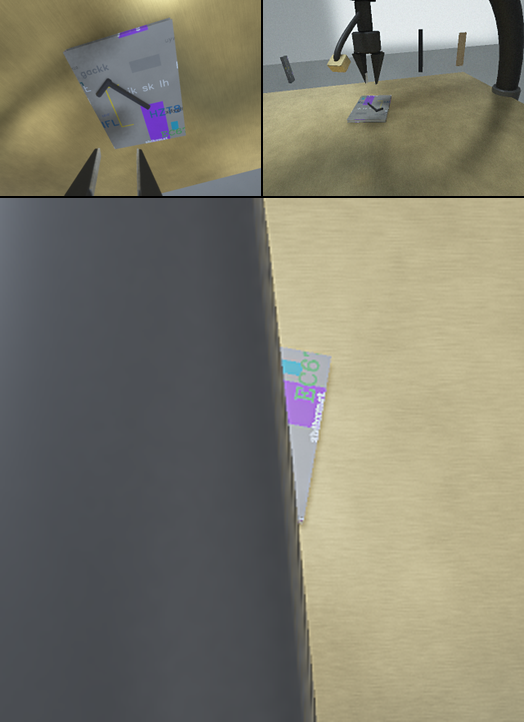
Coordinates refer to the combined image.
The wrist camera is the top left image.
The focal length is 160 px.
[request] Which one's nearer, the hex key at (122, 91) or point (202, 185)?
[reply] Looks like the hex key at (122, 91).
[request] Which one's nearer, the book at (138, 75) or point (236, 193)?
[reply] Looks like the book at (138, 75).
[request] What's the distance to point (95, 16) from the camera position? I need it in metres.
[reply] 0.158 m, roughly.
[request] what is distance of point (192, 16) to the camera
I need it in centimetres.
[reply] Maybe 16.0 cm.
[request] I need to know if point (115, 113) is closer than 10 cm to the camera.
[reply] no
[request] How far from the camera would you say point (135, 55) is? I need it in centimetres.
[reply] Looks like 17.2 cm.
